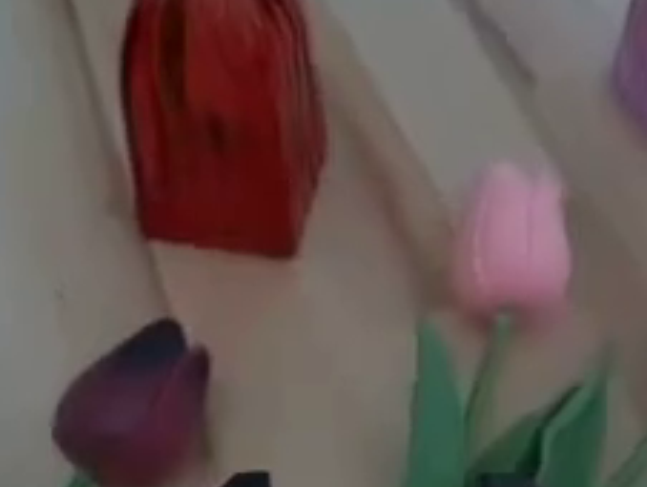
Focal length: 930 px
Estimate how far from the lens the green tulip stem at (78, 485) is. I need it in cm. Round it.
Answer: About 25 centimeters.
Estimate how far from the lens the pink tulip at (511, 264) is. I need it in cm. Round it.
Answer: About 26 centimeters.
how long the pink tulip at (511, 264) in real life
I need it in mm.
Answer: I make the pink tulip at (511, 264) about 45 millimeters.
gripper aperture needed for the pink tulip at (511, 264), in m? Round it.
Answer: Roughly 0.03 meters.
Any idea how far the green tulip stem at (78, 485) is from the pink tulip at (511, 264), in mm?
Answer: Somewhere around 134 millimeters.
